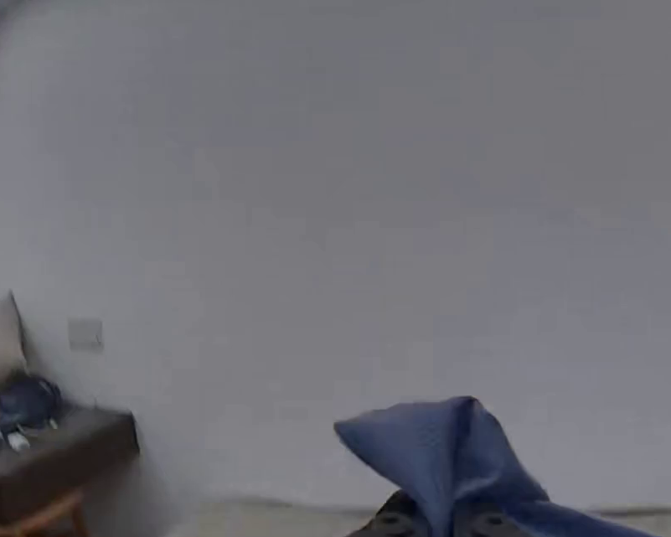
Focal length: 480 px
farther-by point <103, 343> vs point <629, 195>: 498 mm
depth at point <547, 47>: 1081 mm
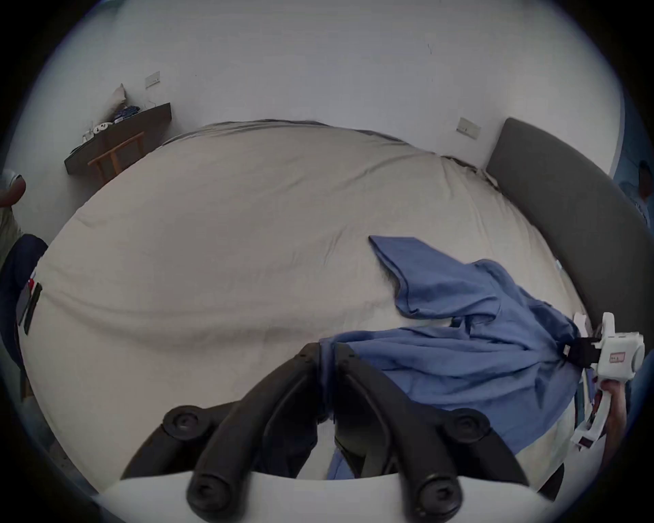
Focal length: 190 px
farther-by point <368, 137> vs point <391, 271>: 626 mm
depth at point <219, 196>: 337 mm
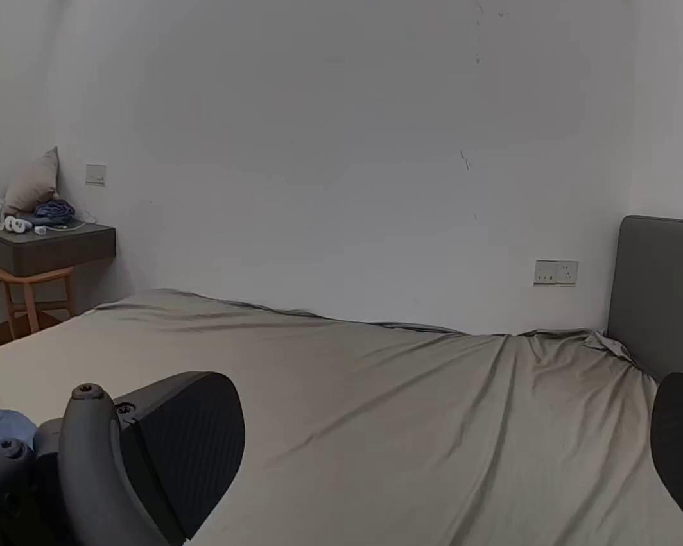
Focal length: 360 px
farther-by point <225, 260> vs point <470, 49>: 430 mm
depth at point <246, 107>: 1388 mm
